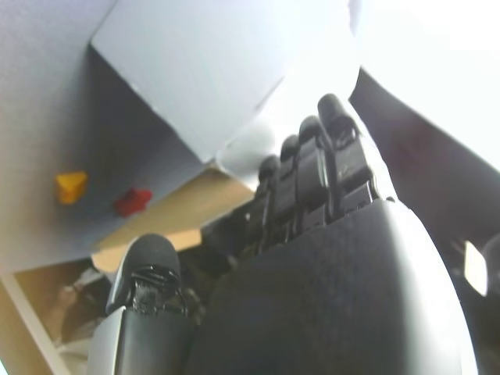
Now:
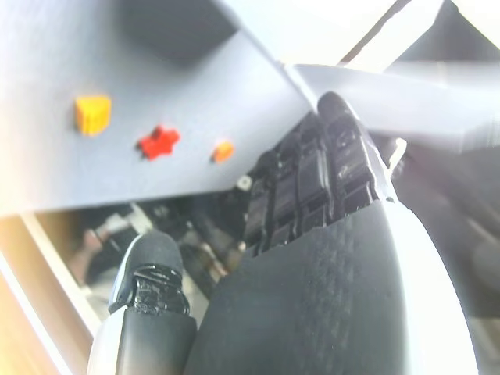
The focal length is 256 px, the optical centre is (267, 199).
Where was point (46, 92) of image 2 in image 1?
[30, 174]
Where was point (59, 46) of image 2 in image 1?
[43, 140]
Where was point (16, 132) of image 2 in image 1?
[2, 207]
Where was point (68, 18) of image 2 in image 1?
[51, 120]
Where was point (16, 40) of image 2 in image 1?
[8, 140]
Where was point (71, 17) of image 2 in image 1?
[54, 119]
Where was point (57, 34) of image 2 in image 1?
[42, 132]
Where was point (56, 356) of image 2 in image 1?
out of view
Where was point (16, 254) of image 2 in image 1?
out of view
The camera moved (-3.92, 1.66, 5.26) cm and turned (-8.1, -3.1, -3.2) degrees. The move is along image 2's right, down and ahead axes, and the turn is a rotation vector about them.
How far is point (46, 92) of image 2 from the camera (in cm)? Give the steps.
Same point in image 1: (30, 174)
Lens distortion: small
Without the rotation = (30, 174) rotated by (8.1, 3.1, 3.2) degrees = (51, 126)
Parallax in y = 126 - 92 = 34 px
Pixels from centre = 126 - 199 = -73 px
Depth = (focal length * move down - pixels from centre * move ahead) / parallax = (256 * 1.66 - (-73) * 5.26) / 34 = (424.96 - (-383.98)) / 34 = 808.94 / 34 = 23.8 cm
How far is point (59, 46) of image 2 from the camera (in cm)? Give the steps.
Same point in image 1: (43, 140)
Lens distortion: small
Without the rotation = (43, 140) rotated by (8.1, 3.1, 3.2) degrees = (61, 92)
Parallax in y = 92 - 46 = 46 px
Pixels from centre = 92 - 199 = -107 px
Depth = (focal length * move down - pixels from centre * move ahead) / parallax = (256 * 1.66 - (-107) * 5.26) / 46 = (424.96 - (-562.82)) / 46 = 987.78 / 46 = 21.5 cm
